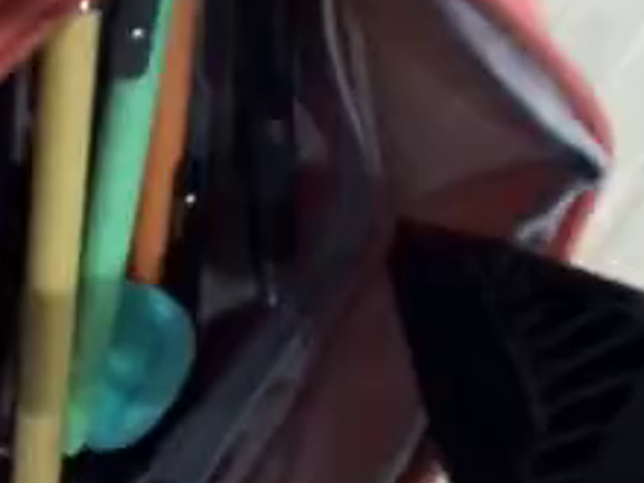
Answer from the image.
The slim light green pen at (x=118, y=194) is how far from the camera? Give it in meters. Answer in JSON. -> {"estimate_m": 0.208}
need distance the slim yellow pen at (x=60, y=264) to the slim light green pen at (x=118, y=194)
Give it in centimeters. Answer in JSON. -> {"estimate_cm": 1.8}
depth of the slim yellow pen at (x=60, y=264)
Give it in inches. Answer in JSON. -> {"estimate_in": 7.9}
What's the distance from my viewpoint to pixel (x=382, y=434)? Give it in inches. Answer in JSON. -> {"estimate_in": 7.9}
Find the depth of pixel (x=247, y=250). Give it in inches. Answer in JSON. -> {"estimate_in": 9.1}
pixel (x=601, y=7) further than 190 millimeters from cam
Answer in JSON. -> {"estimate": true}
